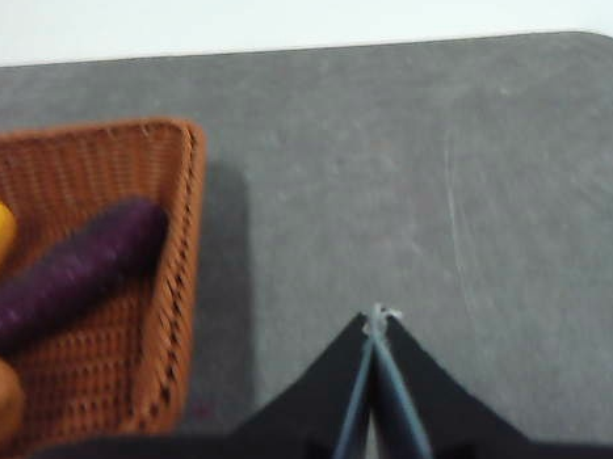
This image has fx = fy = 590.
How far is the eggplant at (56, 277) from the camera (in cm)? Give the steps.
True span ≈ 3.6 cm
Edge pixels: (43, 257), (81, 312)
Span in pixels = √((81 - 43)² + (312 - 257)²) = 67 px
Distance from the camera = focal length · true span / span in pixels = 590 · 3.6 / 67 = 31.7 cm
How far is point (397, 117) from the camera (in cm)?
57.3
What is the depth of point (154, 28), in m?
0.675
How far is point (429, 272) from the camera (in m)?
0.391
